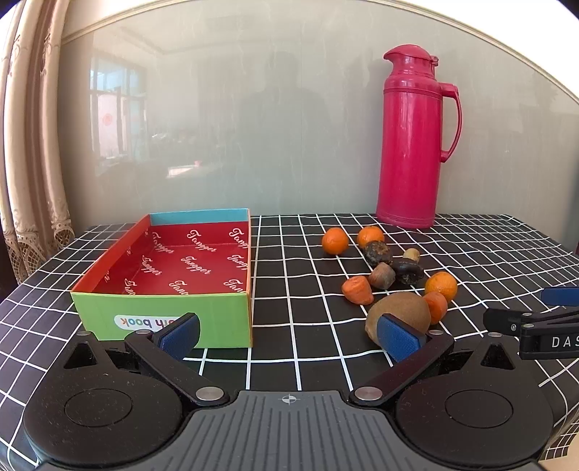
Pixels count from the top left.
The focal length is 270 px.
1. how wide the orange fruit near (334, 241) is? Give it in cm. Answer in JSON.
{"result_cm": 3.7}
2. From this vantage point, how far off is the orange fruit near (334, 241)? Give it in cm. Answer in JSON.
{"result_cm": 37.7}
3. Which is farther from the spot the photo was taken from, the box near (173, 265) or the kiwi near (409, 306)? Answer in JSON.
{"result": "box"}
4. So how far away from us is the small orange near (371, 233) in this picture? Give it in cm. Answer in JSON.
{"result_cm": 39.0}
